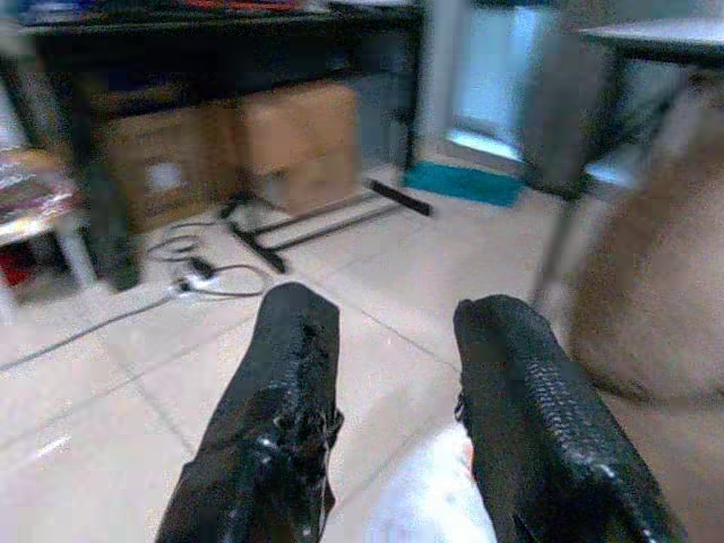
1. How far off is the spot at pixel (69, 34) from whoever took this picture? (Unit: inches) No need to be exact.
40 inches
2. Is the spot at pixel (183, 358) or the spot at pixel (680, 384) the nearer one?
the spot at pixel (680, 384)
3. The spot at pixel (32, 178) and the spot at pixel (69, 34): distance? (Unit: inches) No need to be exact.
14 inches
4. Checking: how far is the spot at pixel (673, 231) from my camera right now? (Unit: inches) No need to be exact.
18 inches
